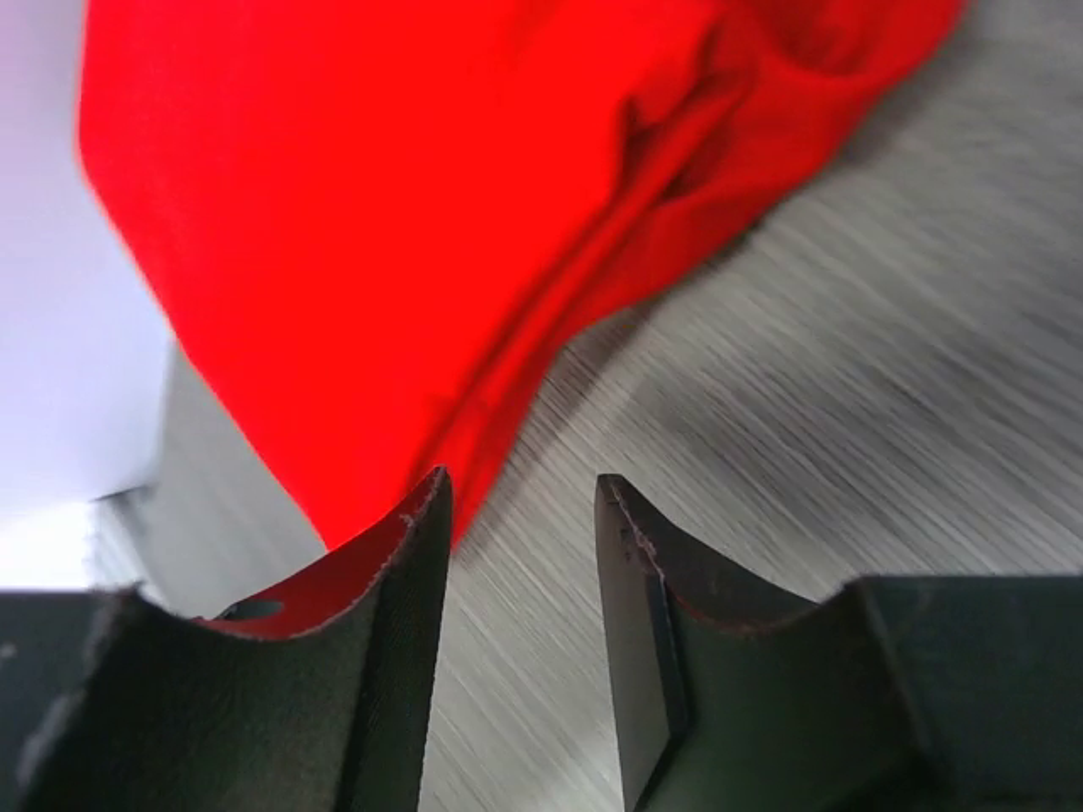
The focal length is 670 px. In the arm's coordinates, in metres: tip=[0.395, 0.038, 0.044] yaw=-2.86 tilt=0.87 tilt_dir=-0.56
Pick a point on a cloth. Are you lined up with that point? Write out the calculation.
Cloth: pixel (374, 203)
Spot straight below the gripper: (608, 452)
Error right in the image ≈ -0.050 m
Error up in the image ≈ 0.062 m
Image right, in the arm's axes = (cos(yaw), sin(yaw)) = (cos(-2.86), sin(-2.86)) = (-0.961, -0.278)
Image up, in the arm's axes = (-sin(yaw), cos(yaw)) = (0.278, -0.961)
Move = error right · image right + error up · image up = -0.050 · (-0.961, -0.278) + 0.062 · (0.278, -0.961) = (0.065, -0.046) m
New position = tip + move = (0.395, 0.038) + (0.065, -0.046) = (0.460, -0.008) m
Length of the move = √(0.065² + (-0.046)²) = 0.080 m
Lined up (within 0.02 m)? 0.080 ≥ 0.02, so no
